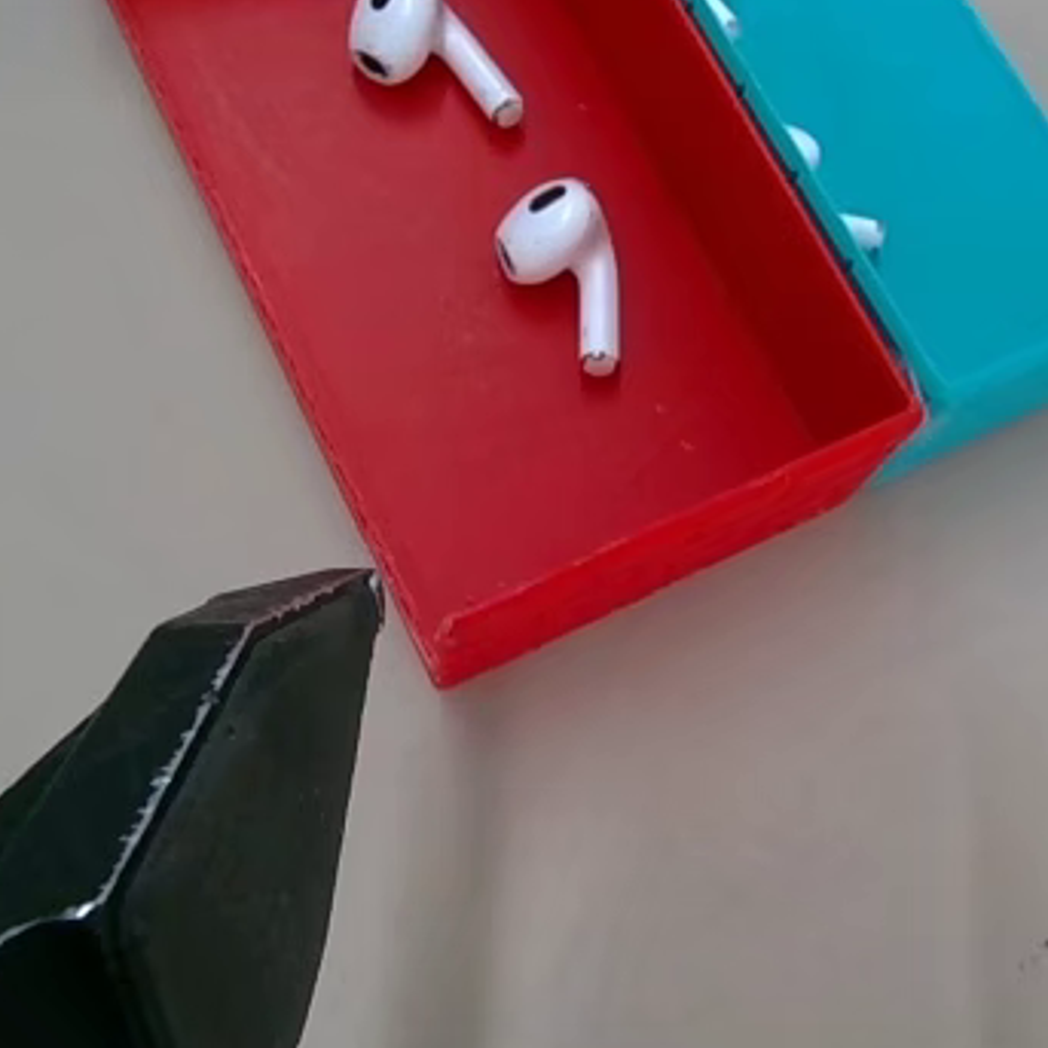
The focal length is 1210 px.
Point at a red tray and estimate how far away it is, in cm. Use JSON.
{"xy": [527, 496], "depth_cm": 18.4}
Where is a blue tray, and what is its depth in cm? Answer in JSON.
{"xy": [1009, 291], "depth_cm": 21.3}
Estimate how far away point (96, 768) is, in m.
0.064
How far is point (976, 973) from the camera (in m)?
0.173
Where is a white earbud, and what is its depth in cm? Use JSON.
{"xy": [398, 25], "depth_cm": 19.6}
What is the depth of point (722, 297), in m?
0.203
